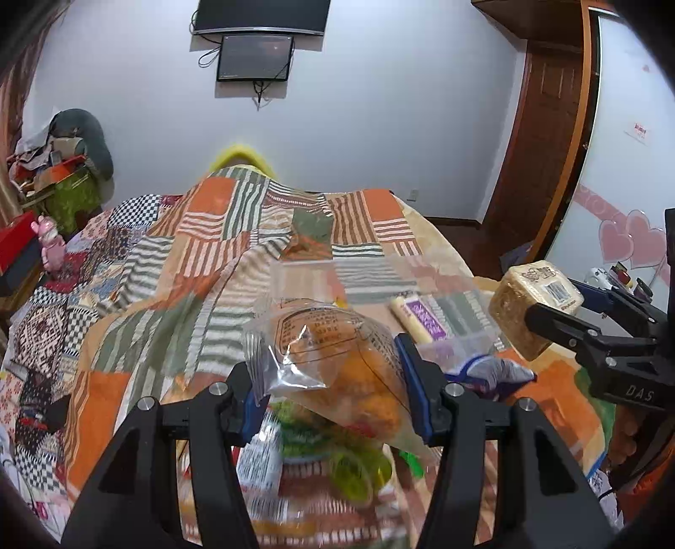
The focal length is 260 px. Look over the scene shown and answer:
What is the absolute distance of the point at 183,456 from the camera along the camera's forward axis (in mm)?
165

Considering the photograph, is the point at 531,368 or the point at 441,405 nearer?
the point at 441,405

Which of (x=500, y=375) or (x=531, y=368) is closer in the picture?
(x=500, y=375)

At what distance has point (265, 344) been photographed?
0.095 m

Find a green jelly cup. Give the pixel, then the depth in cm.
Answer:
[355, 473], 15.0 cm

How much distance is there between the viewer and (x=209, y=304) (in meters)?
0.338

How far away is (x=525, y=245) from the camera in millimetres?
1501

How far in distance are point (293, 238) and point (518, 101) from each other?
2367 mm

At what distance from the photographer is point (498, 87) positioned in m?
1.441

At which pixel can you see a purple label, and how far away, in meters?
[419,313], 0.327 meters

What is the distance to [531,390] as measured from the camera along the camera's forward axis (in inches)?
9.34

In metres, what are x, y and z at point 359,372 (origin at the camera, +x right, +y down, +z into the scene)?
(0.008, 0.039, 0.097)

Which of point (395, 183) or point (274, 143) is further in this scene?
point (395, 183)

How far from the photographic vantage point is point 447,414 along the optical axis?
0.068 m

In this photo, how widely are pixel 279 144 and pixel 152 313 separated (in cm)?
136.6

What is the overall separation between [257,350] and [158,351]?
0.242m

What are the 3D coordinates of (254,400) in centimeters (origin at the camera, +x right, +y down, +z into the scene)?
(-2.8, 4.3, 7.7)

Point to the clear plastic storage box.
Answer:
[380, 279]

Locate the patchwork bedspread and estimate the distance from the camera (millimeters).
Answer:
[203, 262], 514 millimeters

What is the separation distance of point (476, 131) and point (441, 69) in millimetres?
626

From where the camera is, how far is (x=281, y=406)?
0.680 feet
